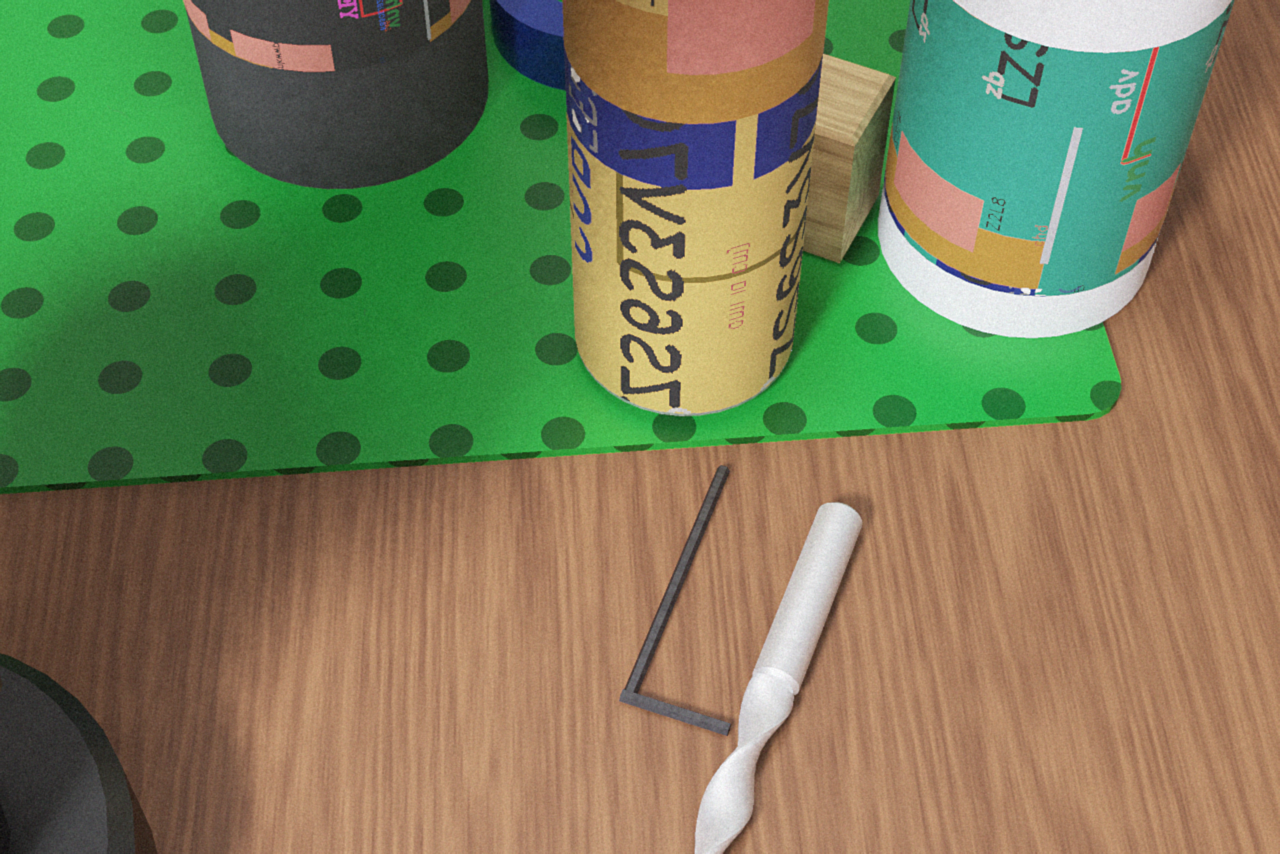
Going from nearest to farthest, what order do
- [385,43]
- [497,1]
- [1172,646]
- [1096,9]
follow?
[1096,9], [1172,646], [385,43], [497,1]

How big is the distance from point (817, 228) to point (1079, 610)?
0.117m

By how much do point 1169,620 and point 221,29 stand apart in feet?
0.864

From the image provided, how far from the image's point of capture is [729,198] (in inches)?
14.89

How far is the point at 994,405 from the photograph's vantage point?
441 millimetres

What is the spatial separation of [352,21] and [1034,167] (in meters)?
0.164

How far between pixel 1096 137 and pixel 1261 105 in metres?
0.132

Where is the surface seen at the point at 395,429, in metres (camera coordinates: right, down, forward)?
(-0.058, 0.001, 0.436)

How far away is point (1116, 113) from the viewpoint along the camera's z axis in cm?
39.6

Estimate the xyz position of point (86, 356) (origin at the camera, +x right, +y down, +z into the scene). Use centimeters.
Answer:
(-13.4, -1.7, 44.9)

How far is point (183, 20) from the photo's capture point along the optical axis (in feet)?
1.725

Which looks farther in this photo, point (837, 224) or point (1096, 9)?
point (837, 224)

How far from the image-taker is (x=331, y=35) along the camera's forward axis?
44.4cm

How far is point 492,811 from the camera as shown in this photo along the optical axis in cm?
37.8

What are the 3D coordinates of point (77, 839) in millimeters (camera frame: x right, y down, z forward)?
(-102, 75, 337)

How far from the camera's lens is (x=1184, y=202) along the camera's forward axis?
0.486 metres

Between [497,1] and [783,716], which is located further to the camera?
[497,1]

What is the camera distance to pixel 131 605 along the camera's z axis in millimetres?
409

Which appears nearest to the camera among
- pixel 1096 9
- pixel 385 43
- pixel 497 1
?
pixel 1096 9

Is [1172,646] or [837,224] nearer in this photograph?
[1172,646]

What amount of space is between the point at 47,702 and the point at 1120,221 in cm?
25.6

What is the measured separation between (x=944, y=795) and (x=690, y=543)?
79mm

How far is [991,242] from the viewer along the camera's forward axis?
431 millimetres
